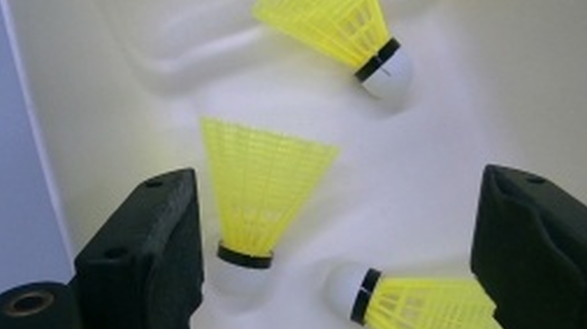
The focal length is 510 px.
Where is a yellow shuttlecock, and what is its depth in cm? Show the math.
Pixel: (267, 165)
Edges: (240, 266), (271, 132)
Span in the image = sqrt((271 - 240)**2 + (266 - 132)**2) = 138 px
Real span ~ 6.2 cm
Depth = focal length * real span / span in the image = 510 * 6.2 / 138 = 22.9 cm
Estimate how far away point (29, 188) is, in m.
0.258
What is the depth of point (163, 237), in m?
0.085
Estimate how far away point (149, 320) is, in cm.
7.7
